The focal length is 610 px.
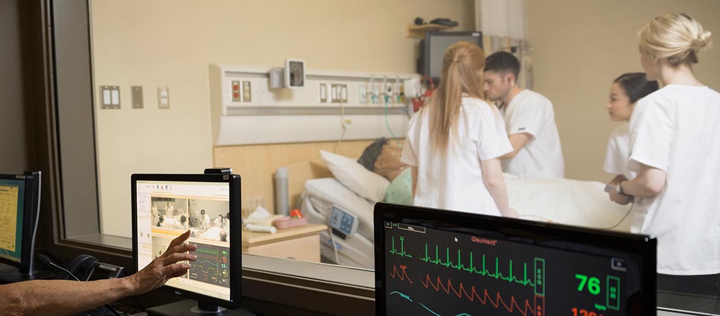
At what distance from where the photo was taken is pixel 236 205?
1271 millimetres

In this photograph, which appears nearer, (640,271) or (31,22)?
(640,271)

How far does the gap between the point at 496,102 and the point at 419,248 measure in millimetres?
1273

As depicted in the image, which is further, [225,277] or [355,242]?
[355,242]

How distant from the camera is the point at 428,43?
7.83 ft

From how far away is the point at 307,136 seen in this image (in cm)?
346

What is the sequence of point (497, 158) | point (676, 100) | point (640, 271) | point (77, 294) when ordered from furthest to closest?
point (497, 158), point (676, 100), point (77, 294), point (640, 271)

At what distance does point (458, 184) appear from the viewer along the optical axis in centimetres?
209

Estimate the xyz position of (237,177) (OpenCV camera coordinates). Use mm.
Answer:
(-257, 42, 1273)

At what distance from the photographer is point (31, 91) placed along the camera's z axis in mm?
2311

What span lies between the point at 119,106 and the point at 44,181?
1.43 ft

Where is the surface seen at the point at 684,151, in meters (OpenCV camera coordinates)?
(0.77, -0.01, 1.44)

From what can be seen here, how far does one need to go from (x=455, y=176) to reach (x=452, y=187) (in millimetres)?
41

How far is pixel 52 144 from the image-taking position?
222 cm

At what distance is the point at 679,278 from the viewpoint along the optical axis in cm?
146

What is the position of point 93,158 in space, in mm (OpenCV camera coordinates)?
(-1022, 4, 2328)

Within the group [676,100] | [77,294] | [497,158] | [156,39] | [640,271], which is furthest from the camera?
[156,39]

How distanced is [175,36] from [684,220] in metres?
2.31

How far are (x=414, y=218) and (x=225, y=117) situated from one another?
2369 mm

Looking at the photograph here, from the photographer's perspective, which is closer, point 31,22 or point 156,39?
point 31,22

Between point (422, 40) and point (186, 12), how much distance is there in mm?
1218

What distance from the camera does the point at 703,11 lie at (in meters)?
1.45

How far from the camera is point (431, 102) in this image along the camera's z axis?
2230mm
